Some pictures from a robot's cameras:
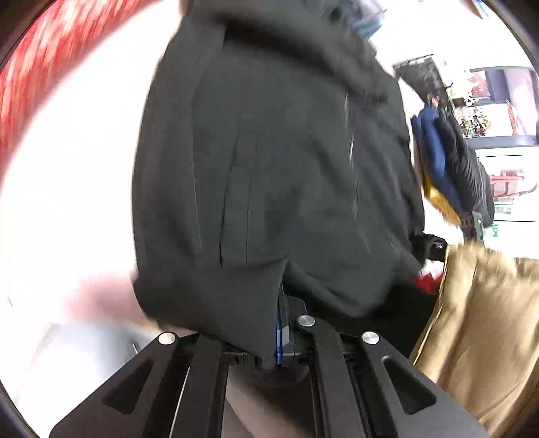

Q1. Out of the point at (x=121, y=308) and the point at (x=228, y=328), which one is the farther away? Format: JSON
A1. {"answer": "point at (x=121, y=308)"}

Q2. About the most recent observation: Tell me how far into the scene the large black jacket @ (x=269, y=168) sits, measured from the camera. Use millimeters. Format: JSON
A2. {"answer_mm": 230}

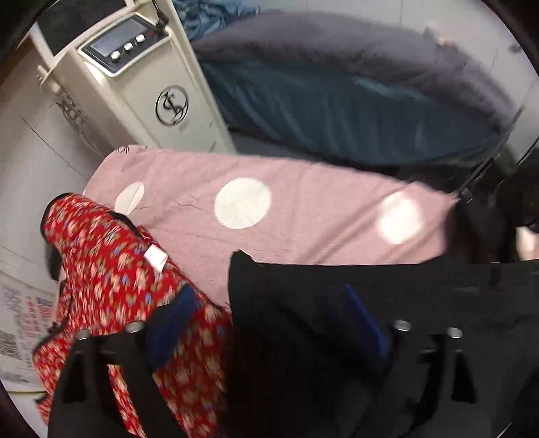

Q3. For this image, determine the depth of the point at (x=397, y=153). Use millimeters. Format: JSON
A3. {"answer_mm": 670}

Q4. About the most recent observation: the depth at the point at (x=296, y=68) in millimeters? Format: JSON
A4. {"answer_mm": 604}

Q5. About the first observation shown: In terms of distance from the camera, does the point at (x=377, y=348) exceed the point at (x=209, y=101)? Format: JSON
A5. {"answer": false}

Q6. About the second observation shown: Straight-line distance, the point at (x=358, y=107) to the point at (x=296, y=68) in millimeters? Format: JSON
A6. {"answer_mm": 272}

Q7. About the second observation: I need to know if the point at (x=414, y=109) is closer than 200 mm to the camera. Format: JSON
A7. {"answer": false}

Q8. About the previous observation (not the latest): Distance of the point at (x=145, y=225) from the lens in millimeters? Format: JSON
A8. {"answer_mm": 174}

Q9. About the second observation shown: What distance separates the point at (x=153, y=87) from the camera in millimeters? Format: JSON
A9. {"answer_mm": 459}

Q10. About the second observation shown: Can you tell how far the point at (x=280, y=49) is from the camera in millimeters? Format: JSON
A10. {"answer_mm": 555}

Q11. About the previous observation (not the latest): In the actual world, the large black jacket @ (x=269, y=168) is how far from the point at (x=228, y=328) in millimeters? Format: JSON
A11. {"answer_mm": 188}

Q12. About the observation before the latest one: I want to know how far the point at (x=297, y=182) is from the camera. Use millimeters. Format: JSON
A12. {"answer_mm": 243}

